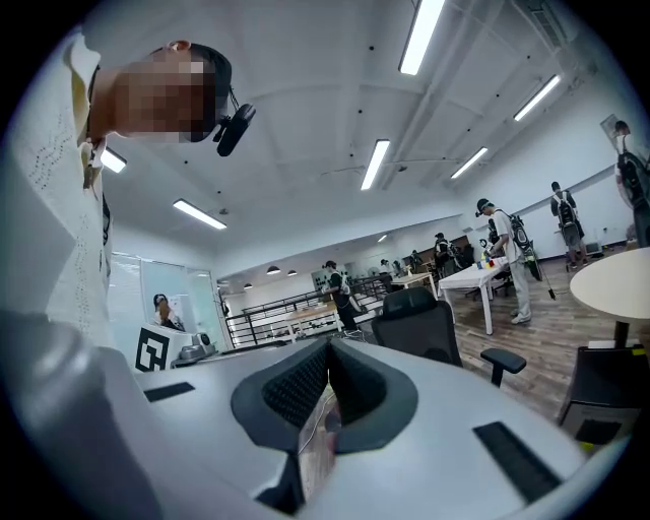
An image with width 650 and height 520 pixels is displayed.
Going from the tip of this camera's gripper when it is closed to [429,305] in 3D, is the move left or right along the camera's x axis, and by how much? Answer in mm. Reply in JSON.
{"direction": "right", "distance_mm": 694}

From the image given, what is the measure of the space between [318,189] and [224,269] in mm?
3630

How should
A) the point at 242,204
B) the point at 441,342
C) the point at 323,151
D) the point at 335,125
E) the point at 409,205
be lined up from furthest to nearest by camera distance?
the point at 409,205 > the point at 242,204 > the point at 323,151 > the point at 335,125 > the point at 441,342

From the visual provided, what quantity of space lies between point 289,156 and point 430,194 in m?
4.846

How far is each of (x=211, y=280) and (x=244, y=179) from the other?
9.586 ft

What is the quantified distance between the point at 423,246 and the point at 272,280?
6.524 m

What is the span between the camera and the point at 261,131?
2.026 m

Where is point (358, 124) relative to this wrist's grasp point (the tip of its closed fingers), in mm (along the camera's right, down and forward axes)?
(616, -2760, 2197)

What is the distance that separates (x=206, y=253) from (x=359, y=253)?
5.429 meters

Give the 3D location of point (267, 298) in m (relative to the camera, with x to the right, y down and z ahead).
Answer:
(-2.447, 1.419, 6.013)

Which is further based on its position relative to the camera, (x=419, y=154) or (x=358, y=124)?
(x=419, y=154)

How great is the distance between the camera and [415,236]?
5.979 meters

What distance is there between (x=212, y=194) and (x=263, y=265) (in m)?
2.291

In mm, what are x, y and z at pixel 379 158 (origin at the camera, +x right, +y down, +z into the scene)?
(906, -1805, 2232)

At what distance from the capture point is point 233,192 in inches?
125.76

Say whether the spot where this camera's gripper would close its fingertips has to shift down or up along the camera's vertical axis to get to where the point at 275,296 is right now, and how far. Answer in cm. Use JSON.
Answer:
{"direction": "down", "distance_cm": 126.9}

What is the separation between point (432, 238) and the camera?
5719 mm

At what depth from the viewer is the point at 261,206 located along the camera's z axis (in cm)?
414.2

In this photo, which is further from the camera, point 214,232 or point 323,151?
point 214,232

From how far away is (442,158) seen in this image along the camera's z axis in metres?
3.320

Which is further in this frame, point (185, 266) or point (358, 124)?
point (185, 266)

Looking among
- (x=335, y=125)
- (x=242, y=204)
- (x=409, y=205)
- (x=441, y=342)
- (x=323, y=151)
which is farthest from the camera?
(x=409, y=205)

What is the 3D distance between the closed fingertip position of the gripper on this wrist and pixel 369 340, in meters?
1.176

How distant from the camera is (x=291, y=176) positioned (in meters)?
3.394

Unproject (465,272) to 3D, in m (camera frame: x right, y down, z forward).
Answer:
(2.411, 0.151, 2.093)

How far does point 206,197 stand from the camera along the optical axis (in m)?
2.940

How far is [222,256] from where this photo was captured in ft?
13.406
